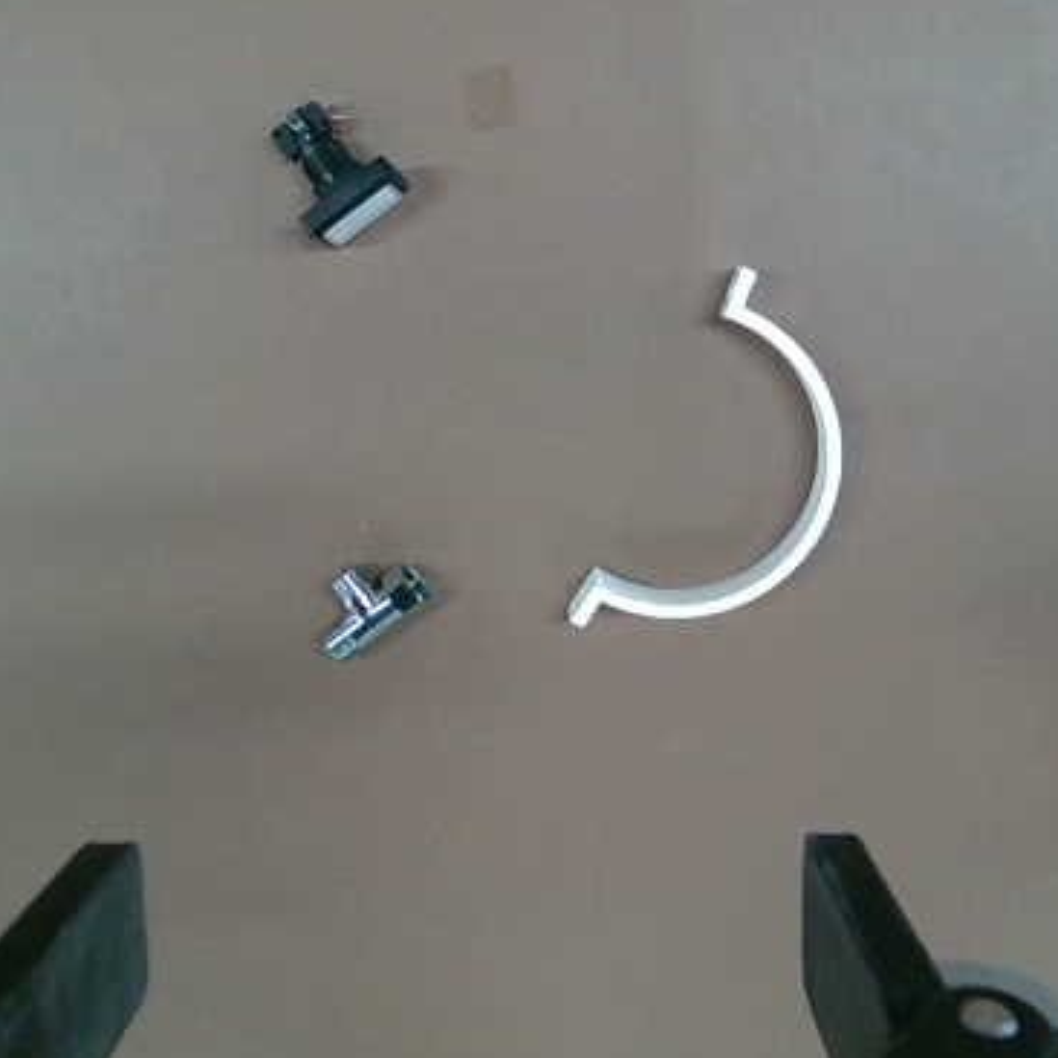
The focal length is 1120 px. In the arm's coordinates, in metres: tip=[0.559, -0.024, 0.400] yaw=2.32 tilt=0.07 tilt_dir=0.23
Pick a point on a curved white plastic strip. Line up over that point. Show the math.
Curved white plastic strip: pixel (666, 602)
Spot straight below the gripper: (555, 447)
Offset right in the image ~ 0.054 m
Offset up in the image ~ -0.077 m
Image right, in the arm's axes = (cos(yaw), sin(yaw)) = (cos(2.32), sin(2.32)) = (-0.681, 0.732)
Image up, in the arm's axes = (-sin(yaw), cos(yaw)) = (-0.732, -0.681)
Move = offset right * image right + offset up * image up = 0.054 * (-0.681, 0.732) + (-0.077) * (-0.732, -0.681) = (0.020, 0.092) m
New position = tip + move = (0.559, -0.024) + (0.020, 0.092) = (0.579, 0.068) m
Distance to move = sqrt(0.020**2 + 0.092**2) = 0.094 m
Lined up before moving (within 0.02 m)? 0.094 >= 0.02, so no
